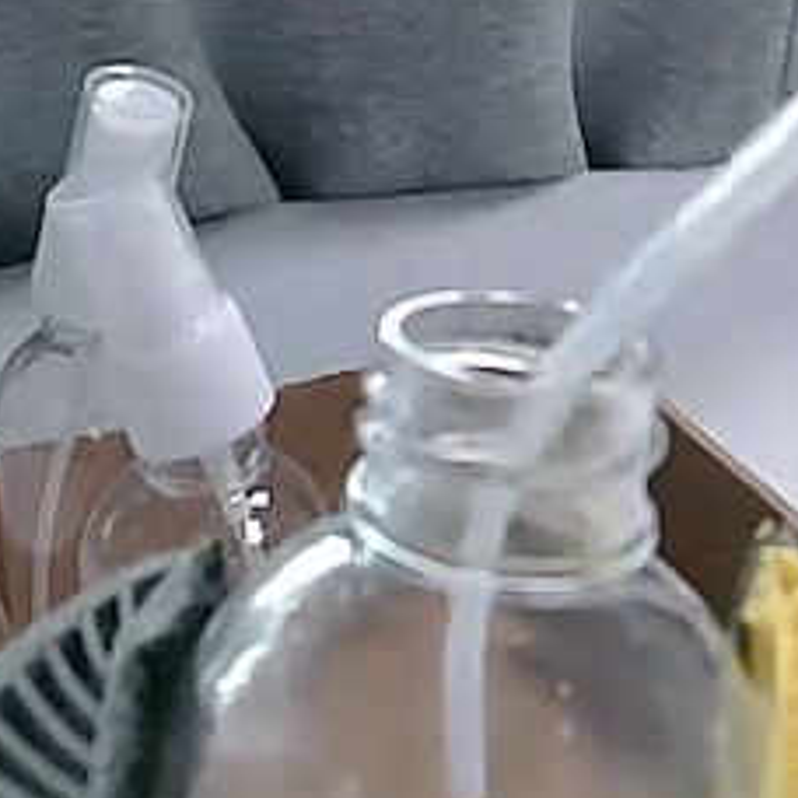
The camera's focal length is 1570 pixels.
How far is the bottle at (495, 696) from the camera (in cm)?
10.6
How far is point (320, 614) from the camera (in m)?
0.107
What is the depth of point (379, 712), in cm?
10.3
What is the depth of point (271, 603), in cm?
11.0
